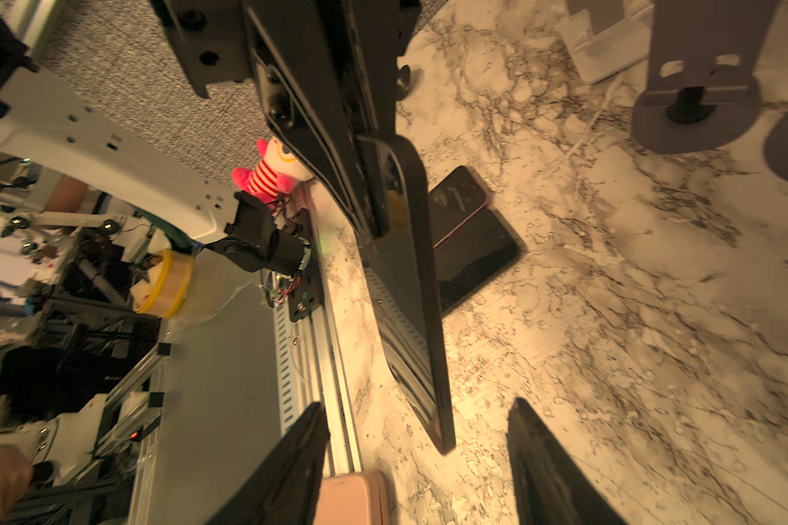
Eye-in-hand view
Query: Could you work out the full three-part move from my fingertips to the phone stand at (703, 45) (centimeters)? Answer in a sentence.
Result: Move 20.3 cm right, 11.5 cm up and 17.3 cm forward.
